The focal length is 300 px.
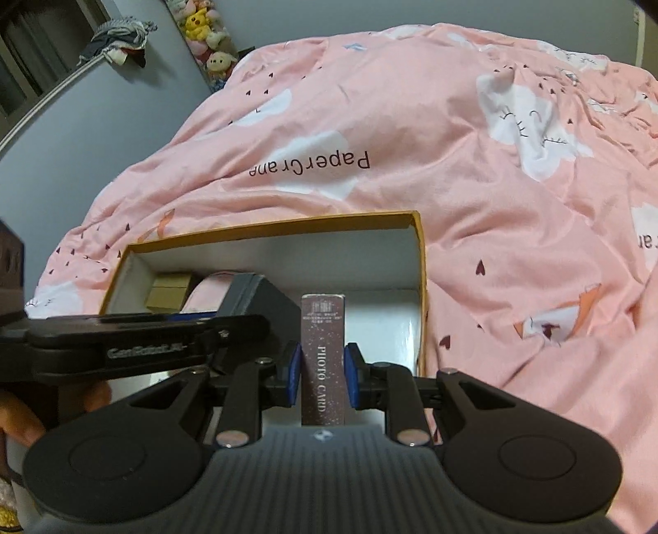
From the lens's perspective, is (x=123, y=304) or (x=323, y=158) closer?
(x=123, y=304)

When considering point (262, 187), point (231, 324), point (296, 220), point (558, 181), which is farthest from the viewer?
point (262, 187)

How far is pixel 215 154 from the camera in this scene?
44.8cm

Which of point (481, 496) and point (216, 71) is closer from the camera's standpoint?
point (481, 496)

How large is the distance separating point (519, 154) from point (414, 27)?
649mm

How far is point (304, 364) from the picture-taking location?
14.2cm

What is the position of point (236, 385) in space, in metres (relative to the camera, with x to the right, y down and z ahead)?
(-0.025, 0.032, 0.083)

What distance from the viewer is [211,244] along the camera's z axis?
0.266 meters

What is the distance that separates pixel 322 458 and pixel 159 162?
620mm

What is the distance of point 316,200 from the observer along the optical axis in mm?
394

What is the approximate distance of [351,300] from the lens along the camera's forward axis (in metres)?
0.302

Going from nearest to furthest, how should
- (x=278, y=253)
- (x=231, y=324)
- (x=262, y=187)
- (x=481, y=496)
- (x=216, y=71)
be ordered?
(x=481, y=496), (x=231, y=324), (x=278, y=253), (x=262, y=187), (x=216, y=71)

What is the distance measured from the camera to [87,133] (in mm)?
1003

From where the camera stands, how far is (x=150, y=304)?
1.009 ft

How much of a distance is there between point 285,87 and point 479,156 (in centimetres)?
47.2

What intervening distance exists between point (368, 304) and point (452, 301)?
8.1 centimetres

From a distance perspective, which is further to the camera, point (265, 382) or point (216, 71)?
point (216, 71)

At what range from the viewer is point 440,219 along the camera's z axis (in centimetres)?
31.3

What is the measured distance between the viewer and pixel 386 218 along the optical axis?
0.209m

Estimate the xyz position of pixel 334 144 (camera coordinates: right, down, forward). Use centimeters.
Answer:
(1.4, -16.7, 36.6)

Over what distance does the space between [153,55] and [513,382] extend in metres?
2.030

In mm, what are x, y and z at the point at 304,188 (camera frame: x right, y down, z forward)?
(-26, -120, 411)

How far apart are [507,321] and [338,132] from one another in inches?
11.56
